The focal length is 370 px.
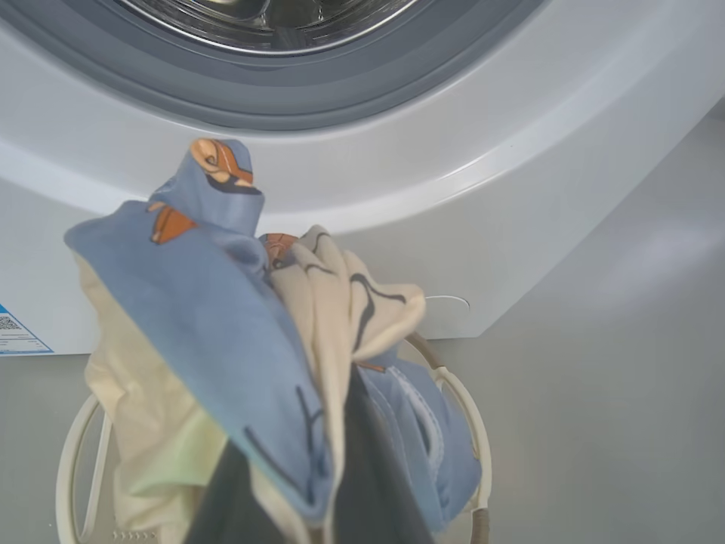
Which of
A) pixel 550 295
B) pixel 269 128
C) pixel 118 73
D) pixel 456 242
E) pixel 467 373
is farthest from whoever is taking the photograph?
pixel 550 295

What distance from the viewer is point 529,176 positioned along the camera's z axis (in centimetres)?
25.4

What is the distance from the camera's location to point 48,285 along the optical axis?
258mm

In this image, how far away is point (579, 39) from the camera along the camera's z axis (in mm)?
198

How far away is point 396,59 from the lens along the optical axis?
0.630ft

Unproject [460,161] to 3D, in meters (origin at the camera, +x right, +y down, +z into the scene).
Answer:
(0.064, -0.073, 0.250)

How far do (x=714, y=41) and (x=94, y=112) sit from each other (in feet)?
1.063

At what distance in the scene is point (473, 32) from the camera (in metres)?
0.183

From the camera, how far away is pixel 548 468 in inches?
16.98

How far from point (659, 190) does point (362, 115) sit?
2.905 ft

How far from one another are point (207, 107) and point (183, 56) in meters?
0.029

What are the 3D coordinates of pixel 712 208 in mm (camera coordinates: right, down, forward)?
(739, -134, 833)

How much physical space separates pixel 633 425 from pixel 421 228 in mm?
419

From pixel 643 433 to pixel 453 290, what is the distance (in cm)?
33.1

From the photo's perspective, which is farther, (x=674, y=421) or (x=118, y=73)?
(x=674, y=421)

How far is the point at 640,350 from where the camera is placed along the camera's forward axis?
1.839 ft

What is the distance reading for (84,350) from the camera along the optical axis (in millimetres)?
350

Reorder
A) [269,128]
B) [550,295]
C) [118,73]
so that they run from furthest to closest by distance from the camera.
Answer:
1. [550,295]
2. [269,128]
3. [118,73]

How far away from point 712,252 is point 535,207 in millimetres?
698

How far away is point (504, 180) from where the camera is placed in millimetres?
254

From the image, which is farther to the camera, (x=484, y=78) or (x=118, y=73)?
(x=484, y=78)

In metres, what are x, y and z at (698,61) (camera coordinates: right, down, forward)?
(0.178, -0.112, 0.203)

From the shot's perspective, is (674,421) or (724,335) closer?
(674,421)
